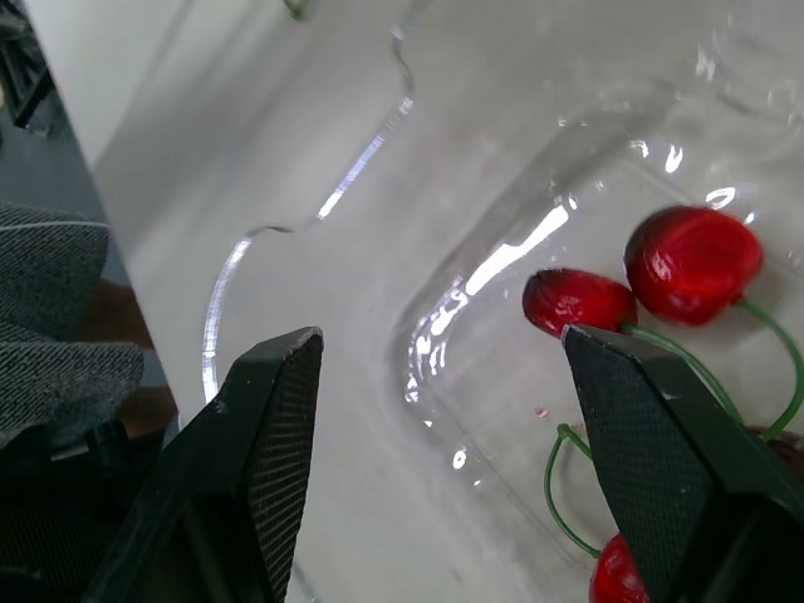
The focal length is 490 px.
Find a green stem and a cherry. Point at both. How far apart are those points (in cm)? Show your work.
Green stem: at (785, 417), depth ≈ 12.1 cm
Cherry: at (694, 258), depth ≈ 12.3 cm
Offset in the image plane ≈ 4.6 cm
Depth offset = 12.3 - 12.1 = 0.2 cm
Total distance = sqrt(offset in the image plane^2 + depth offset^2) = sqrt(4.6^2 + 0.2^2) = 4.6 cm
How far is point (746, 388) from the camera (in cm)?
12.7
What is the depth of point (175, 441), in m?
0.064
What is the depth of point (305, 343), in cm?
9.2
